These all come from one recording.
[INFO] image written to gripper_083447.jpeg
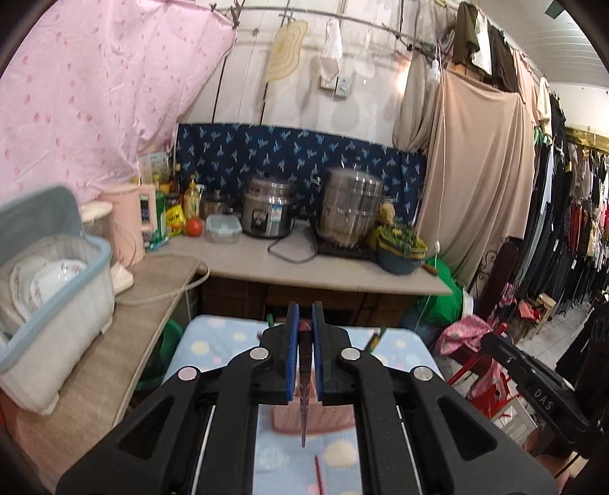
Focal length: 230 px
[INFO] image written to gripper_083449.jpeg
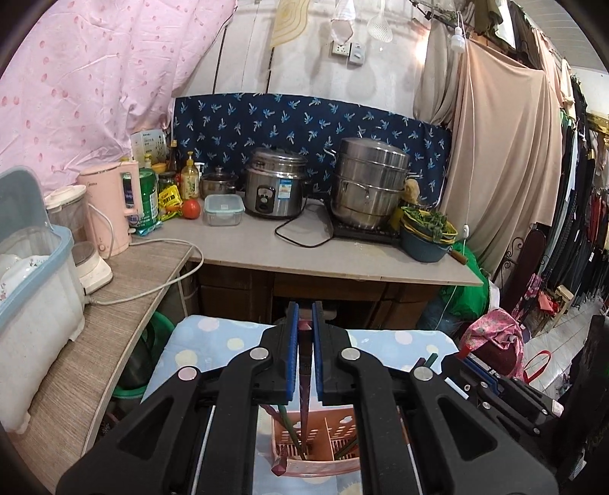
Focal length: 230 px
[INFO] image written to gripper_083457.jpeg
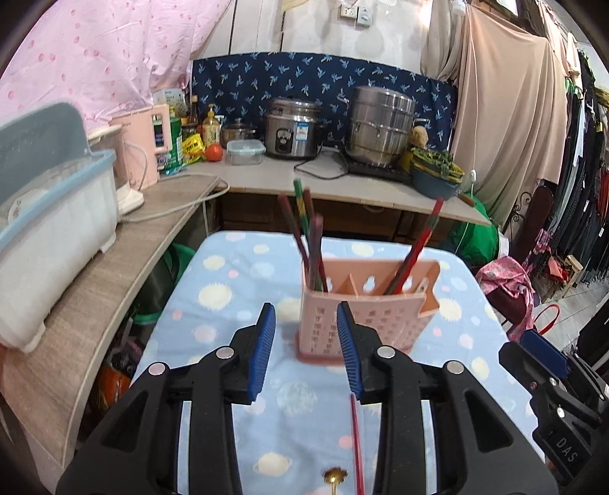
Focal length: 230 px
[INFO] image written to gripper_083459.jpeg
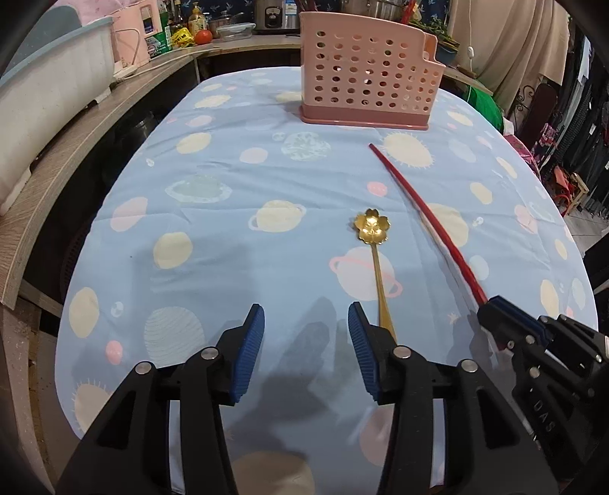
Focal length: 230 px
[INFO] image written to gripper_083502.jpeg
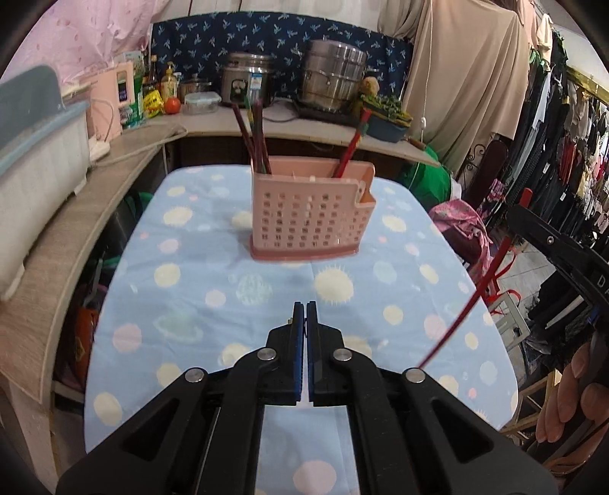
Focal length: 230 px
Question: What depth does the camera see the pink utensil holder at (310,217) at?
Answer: 0.321 metres or so.

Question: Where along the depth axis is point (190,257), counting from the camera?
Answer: Roughly 0.342 metres from the viewpoint.

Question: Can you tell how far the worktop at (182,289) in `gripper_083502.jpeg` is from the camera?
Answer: The worktop at (182,289) in `gripper_083502.jpeg` sits about 0.300 metres away.

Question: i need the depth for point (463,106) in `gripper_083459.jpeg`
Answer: About 0.391 metres.

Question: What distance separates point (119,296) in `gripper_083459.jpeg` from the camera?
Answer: The depth is 0.140 metres.

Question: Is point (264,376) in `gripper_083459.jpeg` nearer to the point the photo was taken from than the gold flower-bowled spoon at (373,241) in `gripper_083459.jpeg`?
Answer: yes

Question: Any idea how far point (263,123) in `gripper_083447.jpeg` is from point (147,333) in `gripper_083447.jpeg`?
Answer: About 1.192 metres, straight-line.

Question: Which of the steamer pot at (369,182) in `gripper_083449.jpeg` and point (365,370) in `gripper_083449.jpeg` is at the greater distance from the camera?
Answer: The steamer pot at (369,182) in `gripper_083449.jpeg`, it's more distant.

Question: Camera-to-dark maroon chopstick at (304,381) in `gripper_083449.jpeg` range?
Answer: I'd estimate 0.108 metres.

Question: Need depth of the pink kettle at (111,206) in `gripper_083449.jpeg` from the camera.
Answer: That's 0.452 metres.

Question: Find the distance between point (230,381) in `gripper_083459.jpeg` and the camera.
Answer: Looks like 0.067 metres.

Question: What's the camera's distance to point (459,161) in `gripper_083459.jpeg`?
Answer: Depth: 0.240 metres.

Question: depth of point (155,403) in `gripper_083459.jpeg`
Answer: 0.052 metres.

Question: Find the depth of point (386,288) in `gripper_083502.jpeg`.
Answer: Roughly 0.364 metres from the viewpoint.

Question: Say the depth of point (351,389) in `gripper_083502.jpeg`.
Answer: The camera is 0.063 metres from point (351,389) in `gripper_083502.jpeg`.

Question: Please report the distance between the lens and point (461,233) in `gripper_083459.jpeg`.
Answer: Its depth is about 0.179 metres.

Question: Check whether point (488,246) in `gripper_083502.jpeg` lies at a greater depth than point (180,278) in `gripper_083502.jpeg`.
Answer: yes

